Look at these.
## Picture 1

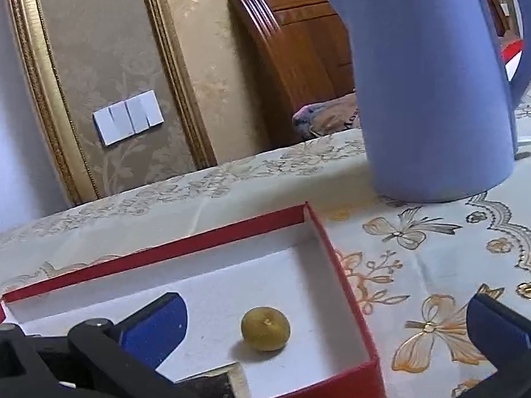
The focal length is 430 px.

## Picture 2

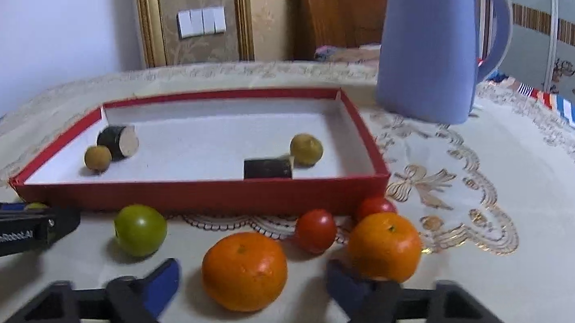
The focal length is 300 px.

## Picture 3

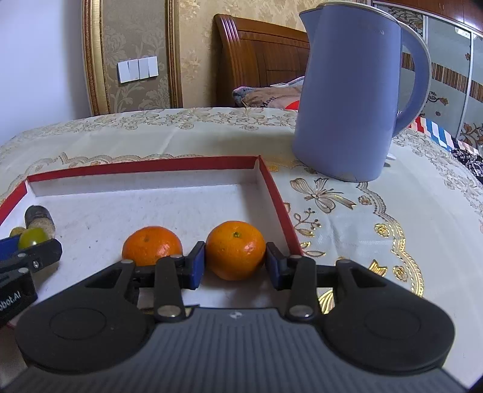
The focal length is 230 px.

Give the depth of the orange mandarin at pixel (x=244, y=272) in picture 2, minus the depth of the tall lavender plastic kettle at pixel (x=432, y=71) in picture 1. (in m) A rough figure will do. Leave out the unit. -0.20
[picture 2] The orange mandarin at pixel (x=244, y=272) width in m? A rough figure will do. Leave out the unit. 0.04
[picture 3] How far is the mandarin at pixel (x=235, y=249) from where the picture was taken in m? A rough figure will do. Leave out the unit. 0.12
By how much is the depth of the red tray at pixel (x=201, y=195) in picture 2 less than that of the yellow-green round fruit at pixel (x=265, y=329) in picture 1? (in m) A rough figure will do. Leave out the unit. 0.03
